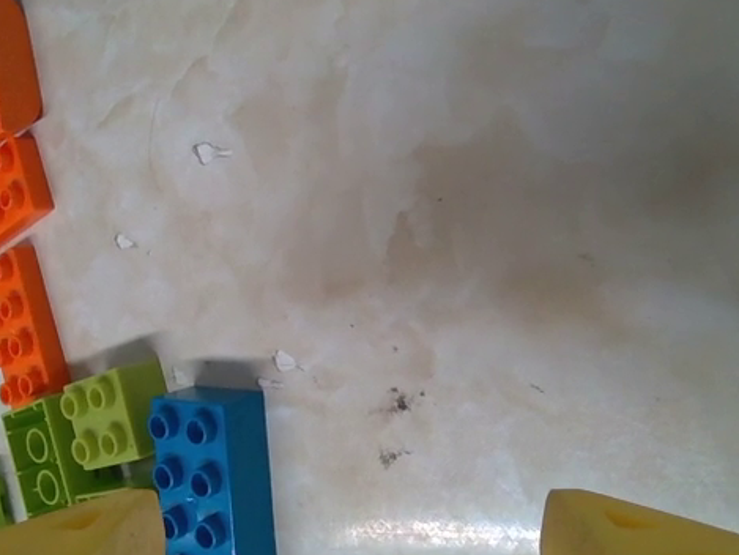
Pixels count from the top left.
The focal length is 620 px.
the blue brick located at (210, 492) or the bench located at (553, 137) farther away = the blue brick
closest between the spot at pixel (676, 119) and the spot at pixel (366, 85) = the spot at pixel (676, 119)
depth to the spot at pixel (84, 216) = 23.5 centimeters
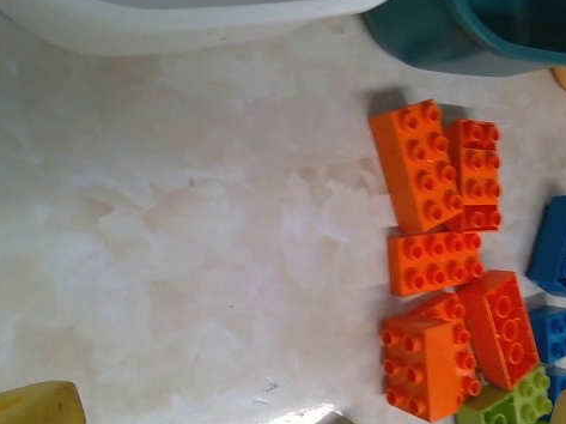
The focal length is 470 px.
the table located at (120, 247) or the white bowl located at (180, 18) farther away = the table
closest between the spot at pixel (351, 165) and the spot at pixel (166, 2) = the spot at pixel (166, 2)
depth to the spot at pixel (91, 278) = 18.2 centimeters
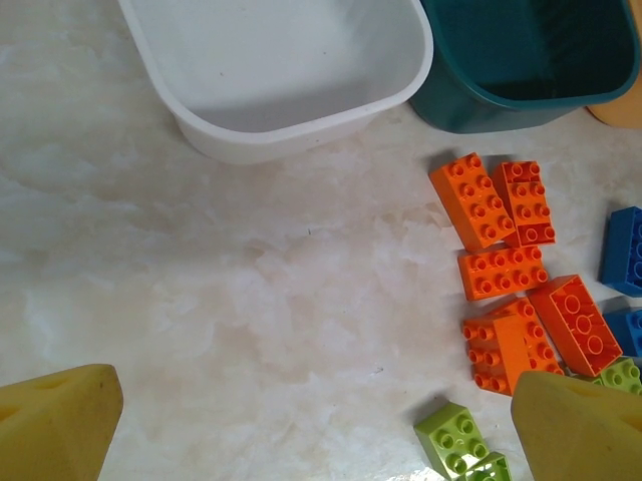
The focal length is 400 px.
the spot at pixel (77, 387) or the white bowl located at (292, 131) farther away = the white bowl located at (292, 131)
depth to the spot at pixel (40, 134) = 23.2 centimeters
